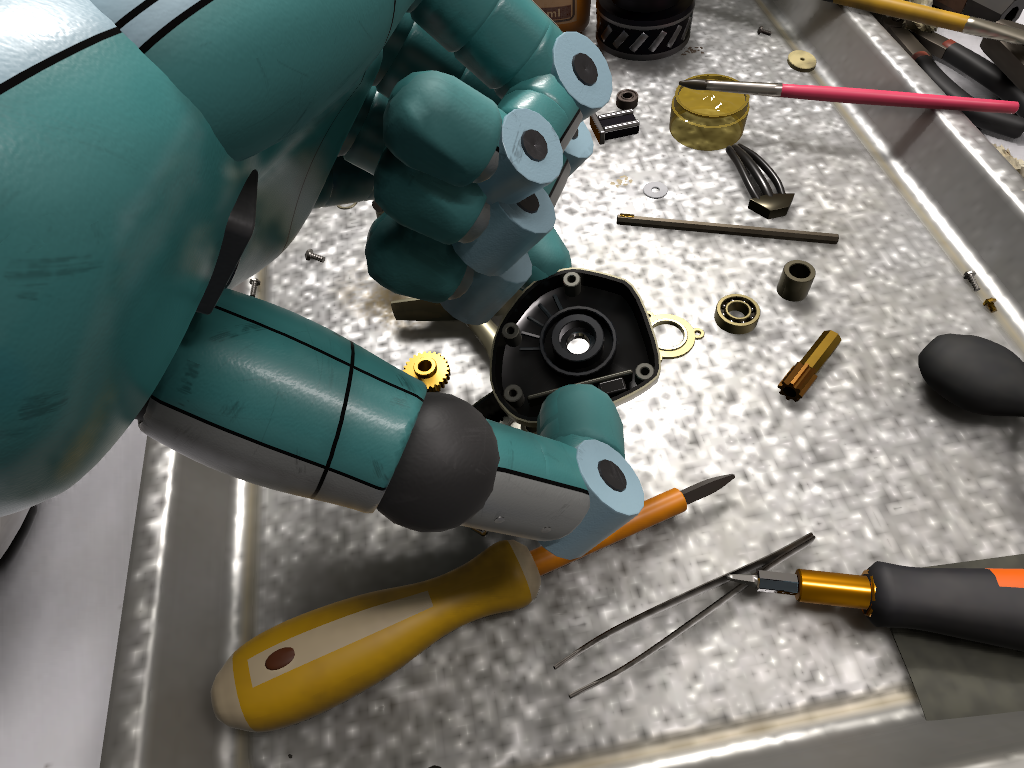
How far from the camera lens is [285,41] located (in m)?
0.085

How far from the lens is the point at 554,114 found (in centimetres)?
13.5

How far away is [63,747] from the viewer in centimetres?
19.7

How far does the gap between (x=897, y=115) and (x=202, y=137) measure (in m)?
0.323

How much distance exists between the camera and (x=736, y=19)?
1.246ft

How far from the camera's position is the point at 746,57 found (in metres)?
0.359

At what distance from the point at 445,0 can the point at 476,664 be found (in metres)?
0.166

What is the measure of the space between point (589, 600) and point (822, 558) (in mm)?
71

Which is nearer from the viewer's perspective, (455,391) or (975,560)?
(975,560)

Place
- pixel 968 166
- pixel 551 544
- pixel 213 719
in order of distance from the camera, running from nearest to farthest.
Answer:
pixel 551 544, pixel 213 719, pixel 968 166

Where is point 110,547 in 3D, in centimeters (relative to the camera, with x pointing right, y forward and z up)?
(-13.3, 23.1, -5.4)

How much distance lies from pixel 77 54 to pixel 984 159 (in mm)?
315

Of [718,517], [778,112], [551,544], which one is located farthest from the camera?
[778,112]

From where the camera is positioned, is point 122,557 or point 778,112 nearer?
point 122,557

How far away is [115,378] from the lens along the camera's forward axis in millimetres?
78

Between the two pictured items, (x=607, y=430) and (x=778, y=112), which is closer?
(x=607, y=430)

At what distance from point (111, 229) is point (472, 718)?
16.5 cm

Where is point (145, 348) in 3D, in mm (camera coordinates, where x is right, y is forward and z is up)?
(-43, 82, 4)

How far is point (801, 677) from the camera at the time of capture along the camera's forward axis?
0.191 m

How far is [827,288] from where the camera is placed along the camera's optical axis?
268 mm

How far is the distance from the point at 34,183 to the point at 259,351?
5.7cm

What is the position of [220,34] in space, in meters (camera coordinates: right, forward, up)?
(-0.032, 0.077, 0.039)

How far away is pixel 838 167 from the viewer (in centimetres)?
30.7
